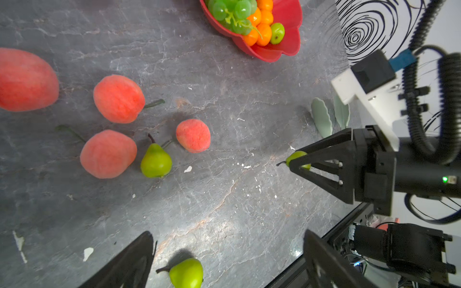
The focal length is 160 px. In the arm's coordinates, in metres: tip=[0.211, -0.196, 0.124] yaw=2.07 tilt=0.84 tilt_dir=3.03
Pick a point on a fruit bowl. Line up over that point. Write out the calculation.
Fruit bowl: pixel (287, 12)
Spot straight below the gripper: (173, 209)
Gap right in the picture ≈ 0.192 m
Gap up in the picture ≈ 0.340 m
Picture right, in the arm's axes = (cos(yaw), sin(yaw)) = (cos(2.07), sin(2.07)) = (-0.479, 0.878)
Picture up, in the arm's axes = (-sin(yaw), cos(yaw)) = (-0.878, -0.479)
Move = gap right * picture right + gap up * picture up = 0.192 * (-0.479, 0.878) + 0.340 * (-0.878, -0.479) = (-0.390, 0.006) m
Target = tip + move = (0.211, -0.196) + (-0.390, 0.006) = (-0.179, -0.190) m
Distance to move = sqrt((-0.390)^2 + 0.006^2) = 0.390 m
Lined up to begin with (within 0.02 m)? 0.390 >= 0.02, so no
